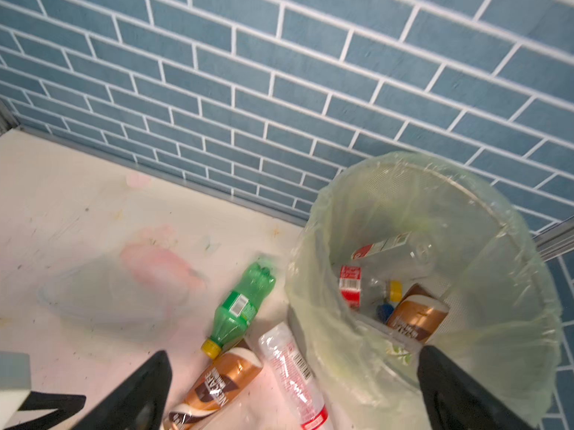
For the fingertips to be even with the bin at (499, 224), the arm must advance 0.219 m.
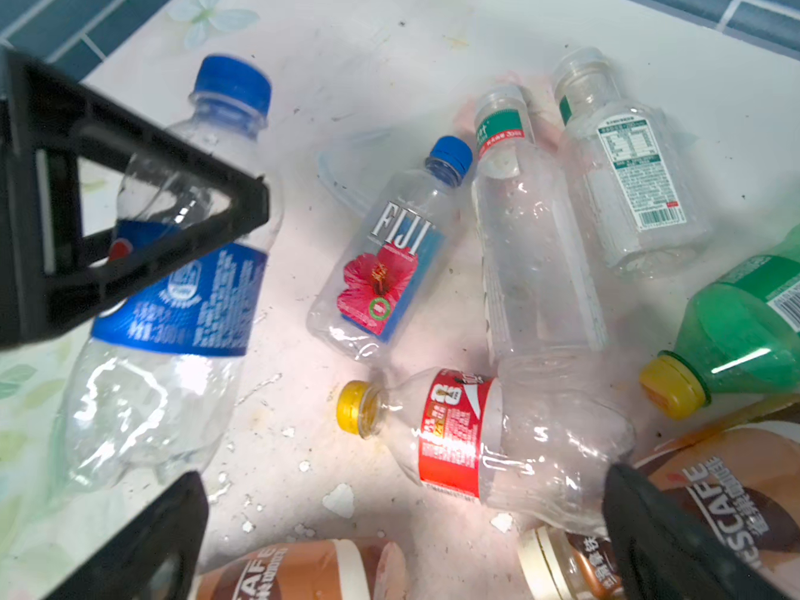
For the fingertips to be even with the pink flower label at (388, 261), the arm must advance 0.165 m.
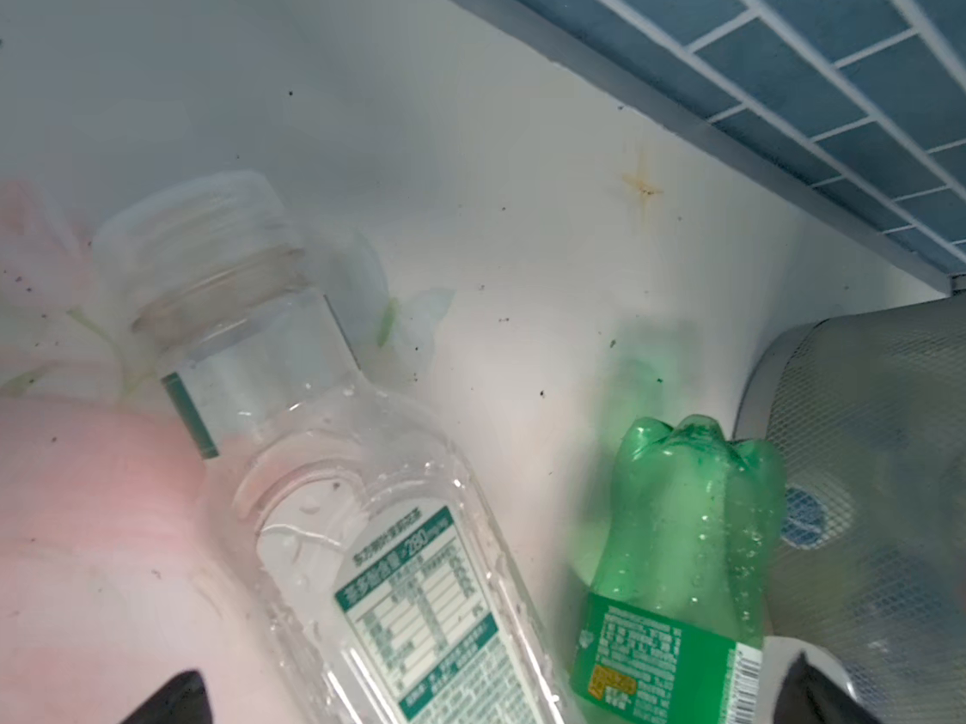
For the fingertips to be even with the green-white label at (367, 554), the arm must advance 0.028 m.
